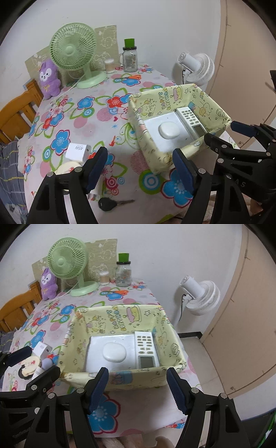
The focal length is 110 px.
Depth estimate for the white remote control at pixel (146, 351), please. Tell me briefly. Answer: Close to 23.2 centimeters.
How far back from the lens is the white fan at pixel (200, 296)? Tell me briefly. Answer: Its depth is about 54.6 centimeters.
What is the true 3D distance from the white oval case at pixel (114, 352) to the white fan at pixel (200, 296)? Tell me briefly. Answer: 63.4 centimeters
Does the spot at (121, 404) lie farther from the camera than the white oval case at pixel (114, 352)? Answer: No.
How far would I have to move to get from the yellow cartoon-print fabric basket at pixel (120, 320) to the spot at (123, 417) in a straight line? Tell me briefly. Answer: That's roughly 21.1 centimeters.
